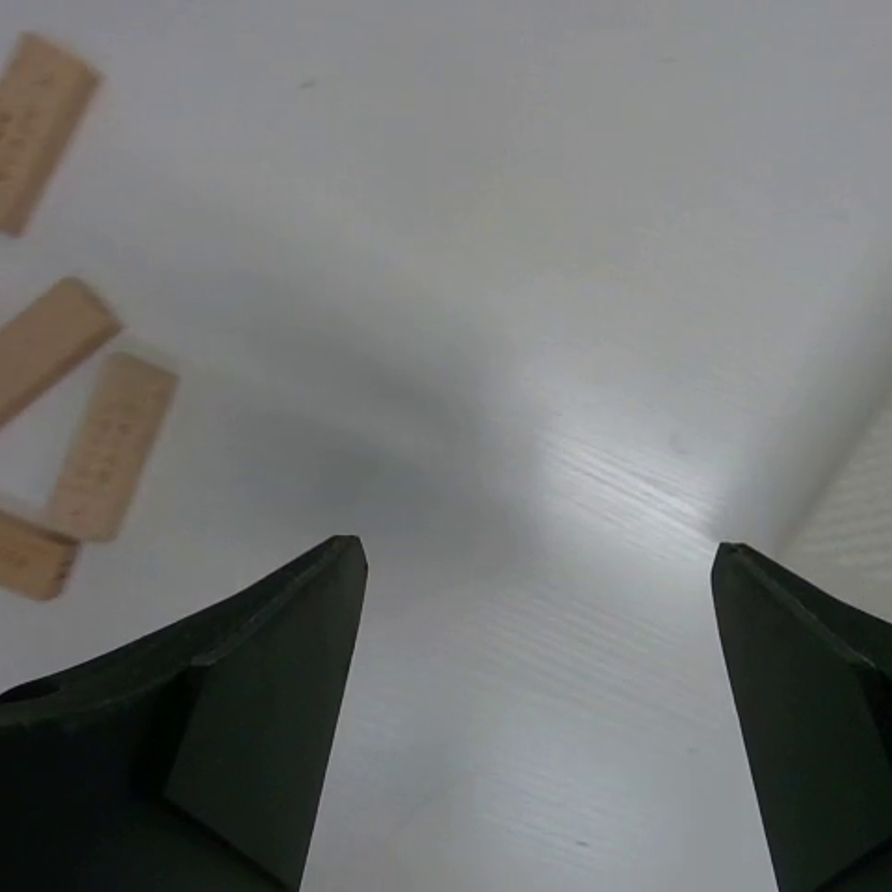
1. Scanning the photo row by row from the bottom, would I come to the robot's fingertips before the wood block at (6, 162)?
yes
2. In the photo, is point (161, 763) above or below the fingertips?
below
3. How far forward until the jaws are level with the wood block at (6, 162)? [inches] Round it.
8
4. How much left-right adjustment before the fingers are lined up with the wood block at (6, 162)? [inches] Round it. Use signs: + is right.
-8
